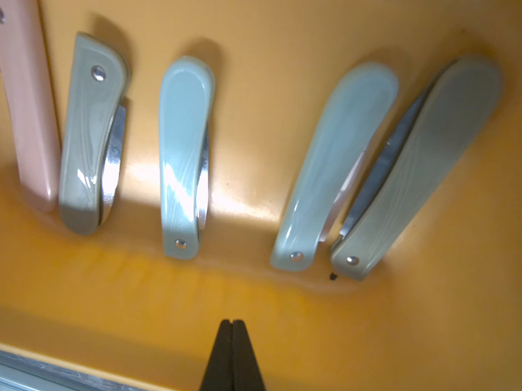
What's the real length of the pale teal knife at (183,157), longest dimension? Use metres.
0.097

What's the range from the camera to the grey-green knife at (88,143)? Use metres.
0.113

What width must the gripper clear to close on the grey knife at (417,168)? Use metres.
0.027

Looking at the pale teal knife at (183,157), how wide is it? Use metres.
0.022

